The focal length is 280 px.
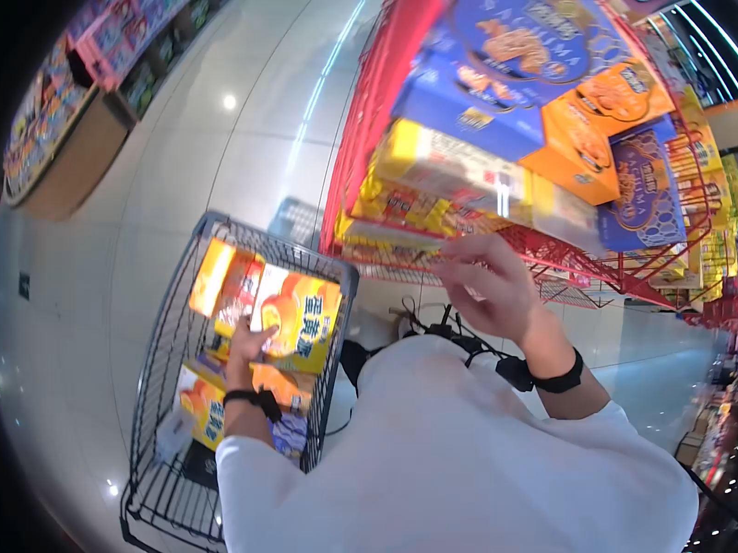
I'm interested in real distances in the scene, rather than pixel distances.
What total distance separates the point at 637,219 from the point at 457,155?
1.201 feet

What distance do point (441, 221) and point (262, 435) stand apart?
2.583 feet

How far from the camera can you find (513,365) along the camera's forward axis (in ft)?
1.074

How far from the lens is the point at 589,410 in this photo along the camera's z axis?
0.258 metres

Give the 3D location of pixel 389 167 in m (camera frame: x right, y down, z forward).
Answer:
(0.024, -0.149, 0.368)

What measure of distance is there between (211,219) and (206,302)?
0.207 meters

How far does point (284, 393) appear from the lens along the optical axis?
757 millimetres

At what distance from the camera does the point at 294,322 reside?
65.9 cm

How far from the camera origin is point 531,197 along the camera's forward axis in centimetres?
37.9

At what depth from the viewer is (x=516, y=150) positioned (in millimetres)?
338

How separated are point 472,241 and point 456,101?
181mm

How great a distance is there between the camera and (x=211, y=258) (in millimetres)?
618

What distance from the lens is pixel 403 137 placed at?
33.8 centimetres

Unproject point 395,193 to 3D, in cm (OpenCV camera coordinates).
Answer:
(6.9, -22.9, 75.3)

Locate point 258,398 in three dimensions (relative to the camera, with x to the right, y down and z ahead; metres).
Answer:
(-0.228, 0.236, 0.497)

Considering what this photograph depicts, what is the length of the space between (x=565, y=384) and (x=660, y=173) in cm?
43.4

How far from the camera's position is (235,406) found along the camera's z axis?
43.0 centimetres
